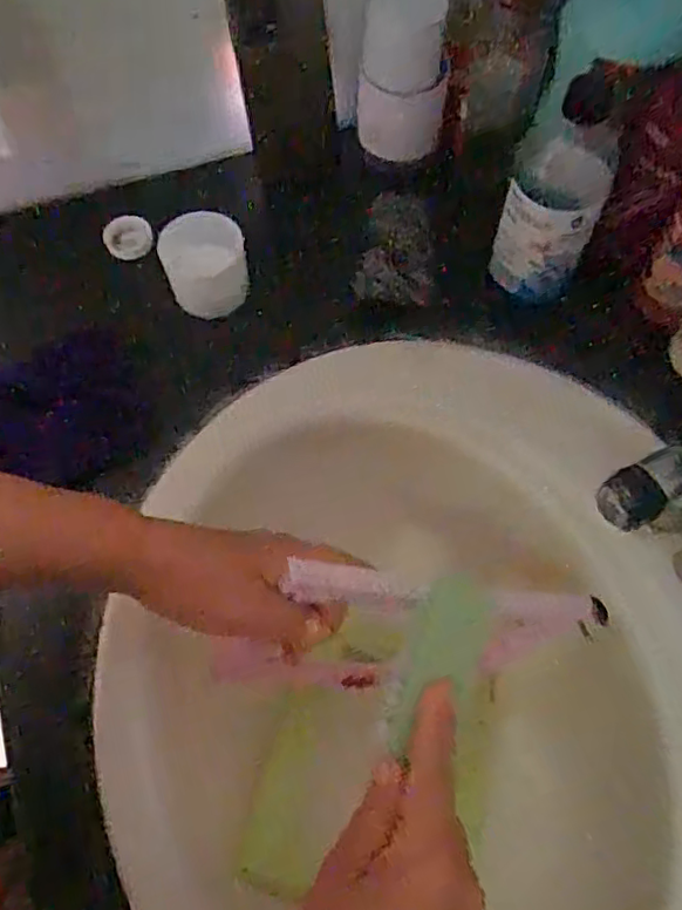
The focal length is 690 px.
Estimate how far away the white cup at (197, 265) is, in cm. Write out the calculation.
Edges: (202, 210), (202, 319)
Physical span ≈ 8.6 cm
Apparent span = 319 - 210 = 109 px
Depth = focal length * physical span / apparent span = 690 * 8.6 / 109 = 54.4 cm
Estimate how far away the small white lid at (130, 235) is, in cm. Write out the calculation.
Edges: (102, 238), (153, 238)
Physical span ≈ 4.4 cm
Apparent span = 153 - 102 = 51 px
Depth = focal length * physical span / apparent span = 690 * 4.4 / 51 = 59.5 cm
